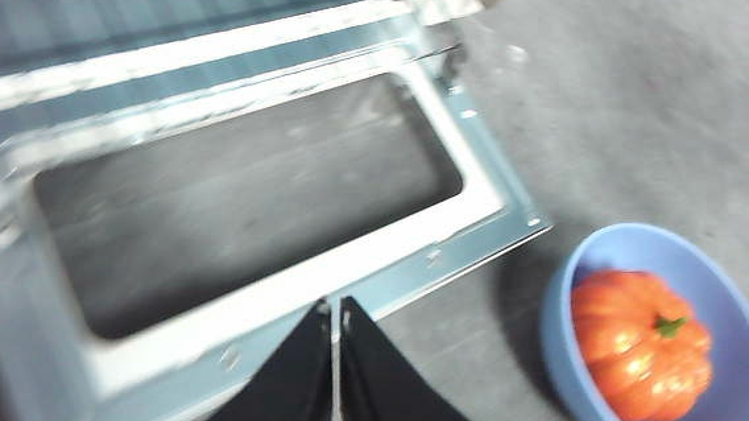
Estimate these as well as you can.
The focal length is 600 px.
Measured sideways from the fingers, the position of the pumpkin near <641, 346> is 16cm to the right.
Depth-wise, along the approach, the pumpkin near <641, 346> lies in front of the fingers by 16cm.
